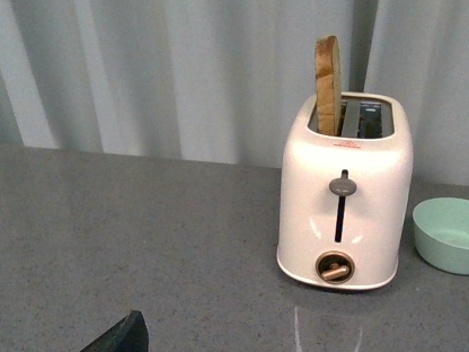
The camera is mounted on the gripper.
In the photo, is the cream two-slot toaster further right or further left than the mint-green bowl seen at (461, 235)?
Left.
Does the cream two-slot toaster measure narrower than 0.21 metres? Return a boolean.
True
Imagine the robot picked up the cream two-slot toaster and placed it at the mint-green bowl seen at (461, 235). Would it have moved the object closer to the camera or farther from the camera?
Farther.
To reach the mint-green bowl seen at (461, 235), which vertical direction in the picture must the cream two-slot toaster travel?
Down.
